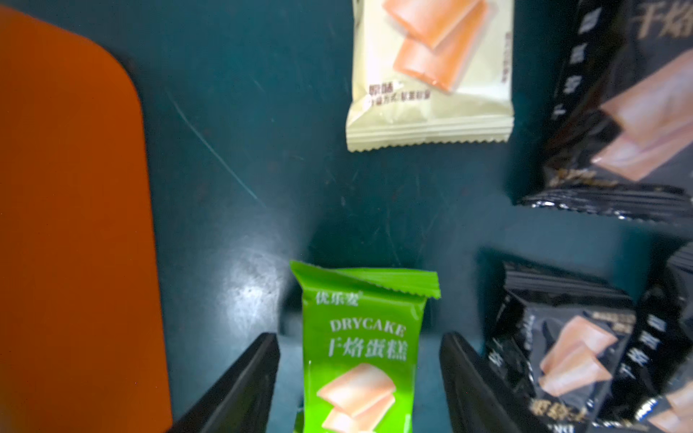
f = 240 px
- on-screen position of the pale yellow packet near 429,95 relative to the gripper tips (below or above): above
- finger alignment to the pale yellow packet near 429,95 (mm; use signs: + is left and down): -19, -84
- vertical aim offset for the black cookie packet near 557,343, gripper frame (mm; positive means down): -7
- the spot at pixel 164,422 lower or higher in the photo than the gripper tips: lower
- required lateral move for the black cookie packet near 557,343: right
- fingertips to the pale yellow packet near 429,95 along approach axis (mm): 21
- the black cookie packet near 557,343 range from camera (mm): 90
